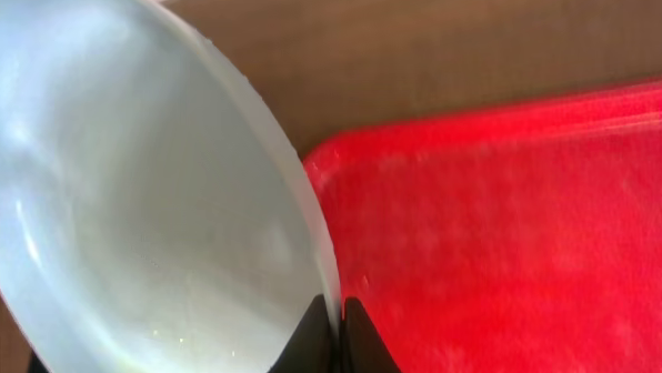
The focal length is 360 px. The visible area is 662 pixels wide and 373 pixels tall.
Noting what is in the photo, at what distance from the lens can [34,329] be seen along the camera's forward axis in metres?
0.136

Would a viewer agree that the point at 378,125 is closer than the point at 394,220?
No

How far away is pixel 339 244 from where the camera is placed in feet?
0.787

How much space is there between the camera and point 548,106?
0.214 m

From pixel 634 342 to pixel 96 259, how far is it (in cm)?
23.8

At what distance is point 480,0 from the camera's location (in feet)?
0.859

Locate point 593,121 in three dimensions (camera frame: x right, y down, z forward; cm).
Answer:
(15.1, -3.7, 20.3)

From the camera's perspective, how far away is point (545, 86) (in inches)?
8.84

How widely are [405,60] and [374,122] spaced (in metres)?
0.055

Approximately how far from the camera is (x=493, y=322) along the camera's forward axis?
193mm

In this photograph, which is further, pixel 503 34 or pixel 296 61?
pixel 296 61

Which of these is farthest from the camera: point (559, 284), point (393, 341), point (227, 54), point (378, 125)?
point (227, 54)

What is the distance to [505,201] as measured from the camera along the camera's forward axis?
208 mm

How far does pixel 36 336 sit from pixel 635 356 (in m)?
0.257

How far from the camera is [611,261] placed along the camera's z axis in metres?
0.181

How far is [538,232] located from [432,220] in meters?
0.058

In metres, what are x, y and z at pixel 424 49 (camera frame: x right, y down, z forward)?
(0.070, -0.103, 0.266)

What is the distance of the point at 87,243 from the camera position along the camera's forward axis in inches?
5.14

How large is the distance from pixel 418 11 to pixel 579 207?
0.184 meters

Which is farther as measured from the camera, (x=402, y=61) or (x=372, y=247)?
(x=402, y=61)

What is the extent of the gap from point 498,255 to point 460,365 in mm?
63

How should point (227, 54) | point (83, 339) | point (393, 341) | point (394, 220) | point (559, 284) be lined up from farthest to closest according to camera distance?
point (227, 54)
point (394, 220)
point (393, 341)
point (559, 284)
point (83, 339)

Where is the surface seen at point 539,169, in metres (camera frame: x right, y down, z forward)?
(0.121, -0.010, 0.206)
